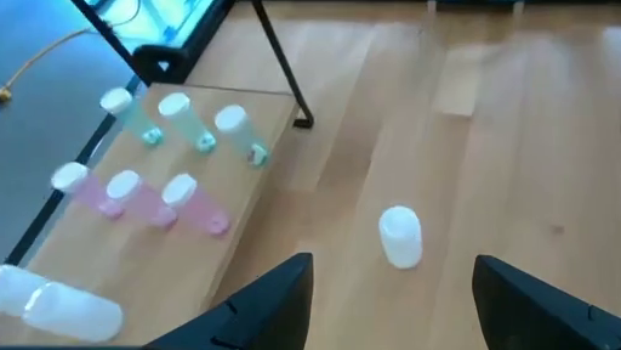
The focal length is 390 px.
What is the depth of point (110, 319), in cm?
30.9
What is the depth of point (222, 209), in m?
0.357
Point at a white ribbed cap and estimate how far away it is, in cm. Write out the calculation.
Pixel: (68, 178)
Edge pixels: (59, 188), (79, 164)
Size in the image = √((79 − 59)² + (188 − 164)²) = 31 px
True size ≈ 2.5 cm
Distance = focal length × true size ÷ size in the image = 390 × 2.5 ÷ 31 = 31.5 cm
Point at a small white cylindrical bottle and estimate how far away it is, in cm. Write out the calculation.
Pixel: (66, 311)
Edge pixels: (66, 336), (82, 290)
Size in the image = √((82 − 66)² + (336 − 290)²) = 49 px
True size ≈ 3.4 cm
Distance = focal length × true size ÷ size in the image = 390 × 3.4 ÷ 49 = 27.1 cm
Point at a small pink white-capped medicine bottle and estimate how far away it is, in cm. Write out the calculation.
Pixel: (138, 197)
Edge pixels: (112, 177), (171, 224)
Size in the image = √((171 − 112)² + (224 − 177)²) = 75 px
True size ≈ 6.3 cm
Distance = focal length × true size ÷ size in the image = 390 × 6.3 ÷ 75 = 32.8 cm
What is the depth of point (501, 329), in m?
0.091
